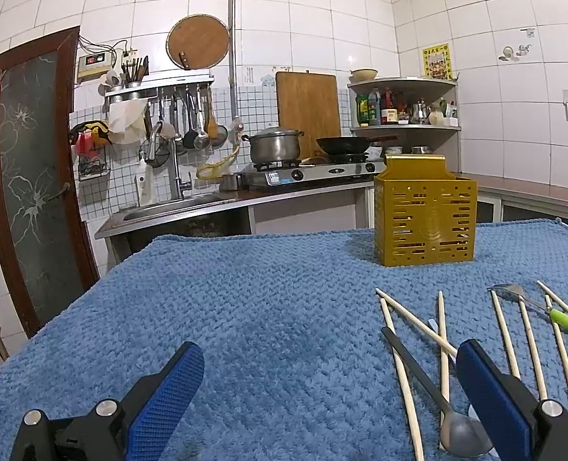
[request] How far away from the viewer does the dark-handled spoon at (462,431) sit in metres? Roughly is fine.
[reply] Around 0.13 m.
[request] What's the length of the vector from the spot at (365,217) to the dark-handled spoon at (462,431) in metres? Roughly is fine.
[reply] Roughly 1.40 m in a straight line.
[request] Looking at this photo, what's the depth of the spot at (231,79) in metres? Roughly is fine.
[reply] The depth is 1.61 m.
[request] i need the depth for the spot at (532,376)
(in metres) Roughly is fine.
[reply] Estimated at 0.17 m.
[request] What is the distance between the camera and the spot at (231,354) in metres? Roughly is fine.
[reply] It's 0.27 m away.
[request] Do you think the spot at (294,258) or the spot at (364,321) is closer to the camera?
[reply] That would be the spot at (364,321).
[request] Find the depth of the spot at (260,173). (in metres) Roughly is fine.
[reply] 1.35 m from the camera.
